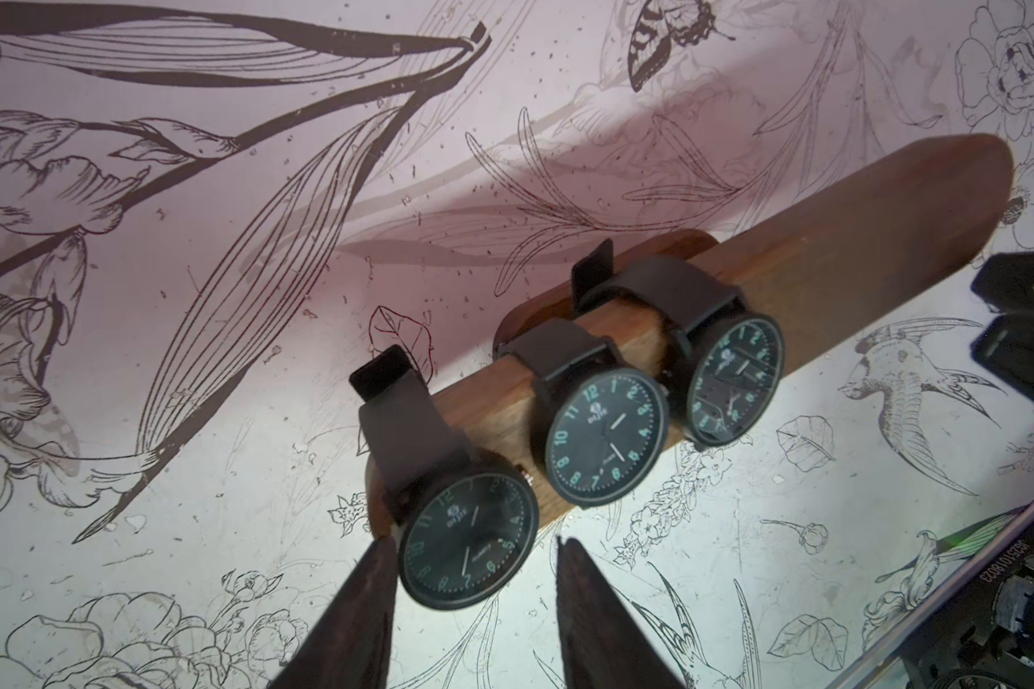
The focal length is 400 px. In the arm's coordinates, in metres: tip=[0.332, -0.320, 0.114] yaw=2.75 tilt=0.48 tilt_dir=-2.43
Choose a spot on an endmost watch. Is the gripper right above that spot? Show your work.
Endmost watch: pixel (469, 538)
Where the gripper would land: (475, 546)
Gap right in the image ~ -0.002 m
Gap up in the image ~ 0.002 m
Image right, in the arm's axes = (cos(yaw), sin(yaw)) = (cos(2.75), sin(2.75)) = (-0.924, 0.382)
Image up, in the arm's axes = (-sin(yaw), cos(yaw)) = (-0.382, -0.924)
Move = gap right * image right + gap up * image up = -0.002 * (-0.924, 0.382) + 0.002 * (-0.382, -0.924) = (0.001, -0.003) m
Target = tip + move = (0.332, -0.320) + (0.001, -0.003) = (0.333, -0.323) m
Length of the move = sqrt(0.001**2 + (-0.003)**2) = 0.003 m
Lined up (within 0.02 m)? 0.003 < 0.02, so yes
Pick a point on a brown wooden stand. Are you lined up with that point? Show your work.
Brown wooden stand: pixel (851, 234)
Where the gripper would land: (475, 546)
Gap right in the image ~ 0.128 m
Gap up in the image ~ 0.080 m
Image right, in the arm's axes = (cos(yaw), sin(yaw)) = (cos(2.75), sin(2.75)) = (-0.924, 0.382)
Image up, in the arm's axes = (-sin(yaw), cos(yaw)) = (-0.382, -0.924)
Move = gap right * image right + gap up * image up = 0.128 * (-0.924, 0.382) + 0.080 * (-0.382, -0.924) = (-0.149, -0.025) m
Target = tip + move = (0.332, -0.320) + (-0.149, -0.025) = (0.183, -0.345) m
Length of the move = sqrt((-0.149)**2 + (-0.025)**2) = 0.151 m
Lined up (within 0.02 m)? 0.151 >= 0.02, so no
